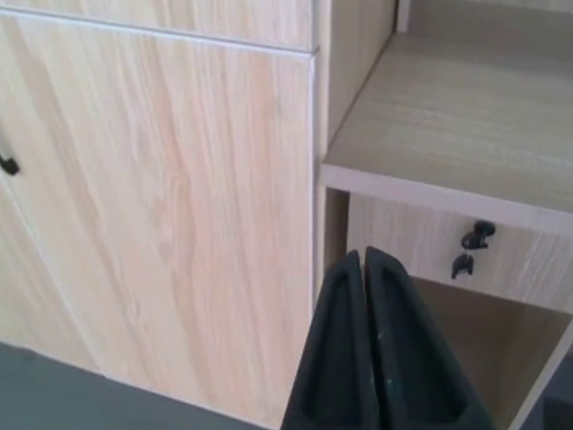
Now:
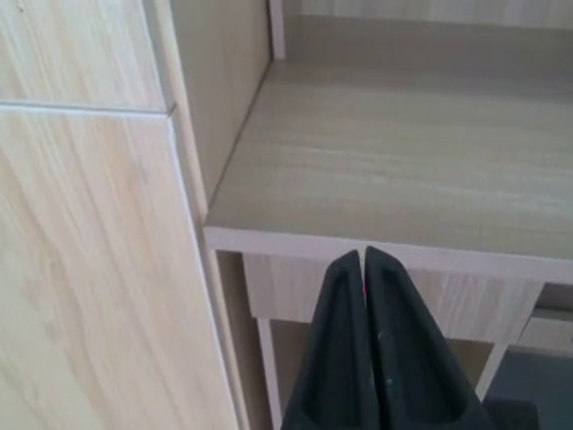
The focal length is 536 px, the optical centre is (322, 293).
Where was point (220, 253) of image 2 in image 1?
[330, 190]
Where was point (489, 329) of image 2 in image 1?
[570, 299]
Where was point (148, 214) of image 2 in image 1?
[275, 147]
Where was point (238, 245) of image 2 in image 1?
[349, 184]
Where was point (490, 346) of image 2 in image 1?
[568, 319]
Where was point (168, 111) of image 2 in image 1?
[313, 51]
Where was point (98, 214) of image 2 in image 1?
[231, 142]
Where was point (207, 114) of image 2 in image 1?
[340, 63]
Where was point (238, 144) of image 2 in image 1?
[357, 100]
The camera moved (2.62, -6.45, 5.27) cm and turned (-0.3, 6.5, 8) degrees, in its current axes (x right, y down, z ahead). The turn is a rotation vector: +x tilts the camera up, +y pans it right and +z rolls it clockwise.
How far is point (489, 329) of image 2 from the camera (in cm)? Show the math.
Match in image 1: (570, 299)
Lens distortion: small
Without the rotation = (570, 299) rotated by (0.3, -6.5, -8) degrees = (498, 267)
Disparity in y = 267 - 329 = -62 px
Pixels from centre = 267 - 293 = -26 px
Depth = (focal length · move down - pixels from centre · move ahead) / disparity = (536 · (-6.45) - (-26) · 5.27) / (-62) = (-3457.2 - (-137.02)) / (-62) = -3320.18 / (-62) = 53.6 cm
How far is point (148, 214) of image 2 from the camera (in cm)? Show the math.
Match in image 1: (275, 147)
Lens distortion: small
Without the rotation = (275, 147) rotated by (0.3, -6.5, -8) degrees = (192, 154)
Disparity in y = 154 - 214 = -60 px
Pixels from centre = 154 - 293 = -139 px
Depth = (focal length · move down - pixels from centre · move ahead) / disparity = (536 · (-6.45) - (-139) · 5.27) / (-60) = (-3457.2 - (-732.53)) / (-60) = -2724.67 / (-60) = 45.4 cm
